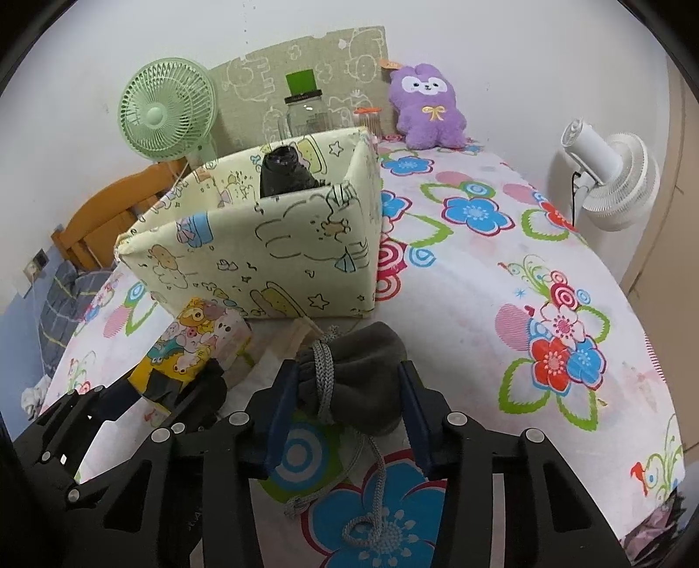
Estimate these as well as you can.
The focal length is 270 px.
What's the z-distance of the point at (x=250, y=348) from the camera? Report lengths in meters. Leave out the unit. 0.188
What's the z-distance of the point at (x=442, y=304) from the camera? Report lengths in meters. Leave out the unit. 0.185
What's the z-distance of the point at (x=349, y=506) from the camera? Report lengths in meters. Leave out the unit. 0.107
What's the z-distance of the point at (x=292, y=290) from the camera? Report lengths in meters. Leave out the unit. 0.169
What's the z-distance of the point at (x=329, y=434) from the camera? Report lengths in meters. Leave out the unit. 0.138
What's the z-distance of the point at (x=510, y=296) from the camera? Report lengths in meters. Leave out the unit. 0.177
